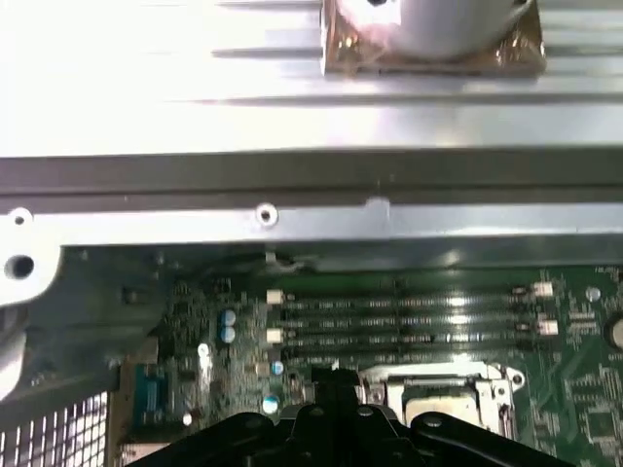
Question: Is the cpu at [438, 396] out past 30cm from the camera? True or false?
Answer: False

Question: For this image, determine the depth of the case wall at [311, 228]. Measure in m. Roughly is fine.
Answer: 0.08m or so.

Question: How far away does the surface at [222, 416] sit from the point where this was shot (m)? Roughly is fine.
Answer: 0.21m.

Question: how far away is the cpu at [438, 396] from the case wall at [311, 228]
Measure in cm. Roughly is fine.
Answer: Around 17cm, point to point.

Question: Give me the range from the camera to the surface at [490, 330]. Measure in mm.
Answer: It's about 222mm away.

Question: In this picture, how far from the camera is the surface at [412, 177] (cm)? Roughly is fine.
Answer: Somewhere near 8cm.

